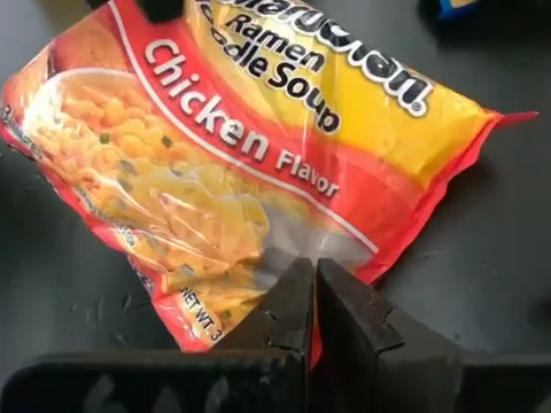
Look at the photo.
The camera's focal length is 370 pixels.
Check whether the spot at (357, 294) lies at a greater depth than the spot at (418, 275).
No.
When you look at this picture and think about how far things are from the camera, which would you say is nearer, the spot at (30, 257) or the spot at (106, 332)?
The spot at (106, 332), by the look of it.
In terms of distance from the camera, does the spot at (295, 20) exceed the spot at (436, 21)?
No.
What's the distance to the spot at (227, 164) from the camera position? Roughly is fine.
It's roughly 106 mm from the lens.
How far does the spot at (295, 20) sit from the spot at (30, 257)? Roughly is fine.
About 129 mm apart.
